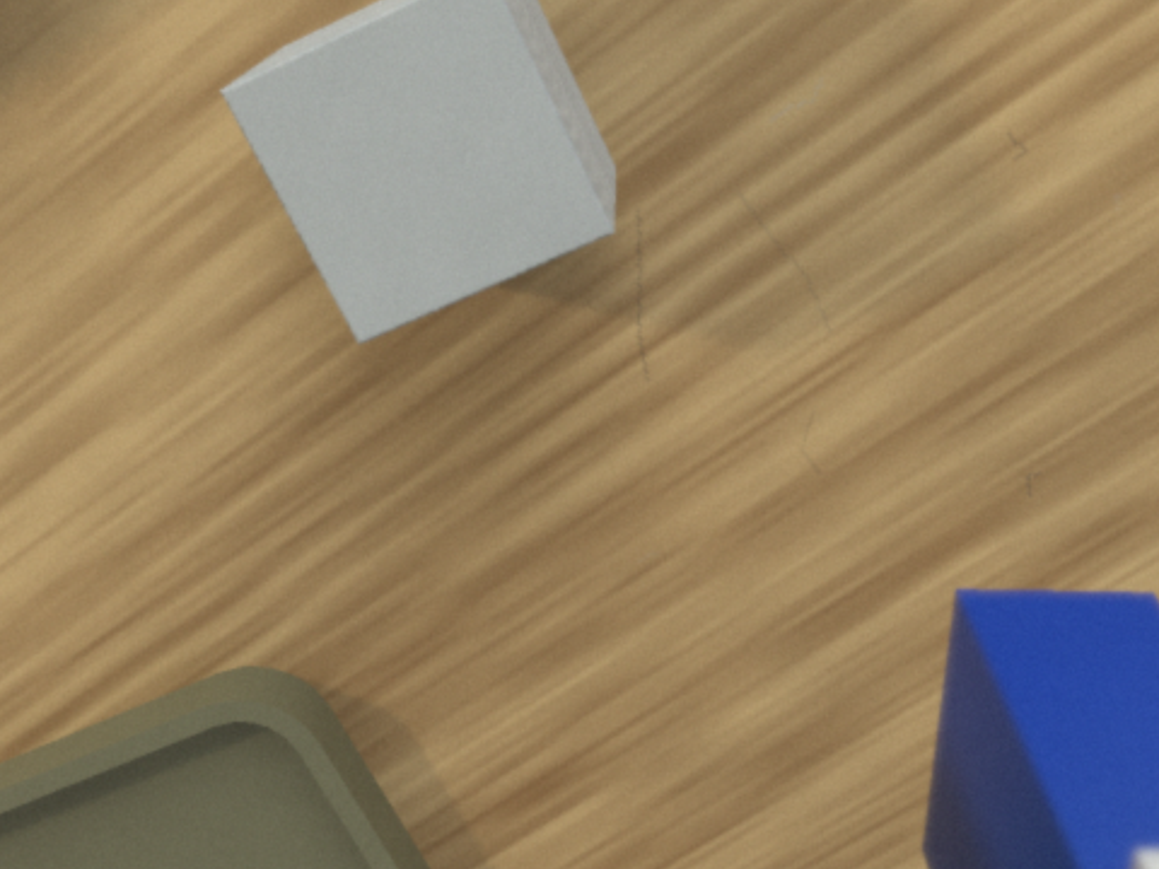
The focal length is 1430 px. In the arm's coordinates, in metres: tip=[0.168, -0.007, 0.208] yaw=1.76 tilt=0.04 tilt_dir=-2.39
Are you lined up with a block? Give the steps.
Block: pixel (431, 143)
Where the gripper would land: (533, 207)
Offset right in the image ~ -0.011 m
Offset up in the image ~ 0.017 m
Image right, in the arm's axes = (cos(yaw), sin(yaw)) = (cos(1.76), sin(1.76)) = (-0.188, 0.982)
Image up, in the arm's axes = (-sin(yaw), cos(yaw)) = (-0.982, -0.188)
Move = offset right * image right + offset up * image up = -0.011 * (-0.188, 0.982) + 0.017 * (-0.982, -0.188) = (-0.015, -0.014) m
Goal = tip + move = (0.168, -0.007) + (-0.015, -0.014) = (0.153, -0.021) m
Length of the move = sqrt((-0.015)**2 + (-0.014)**2) = 0.021 m
Lined up (within 0.02 m)? 0.021 >= 0.02, so no
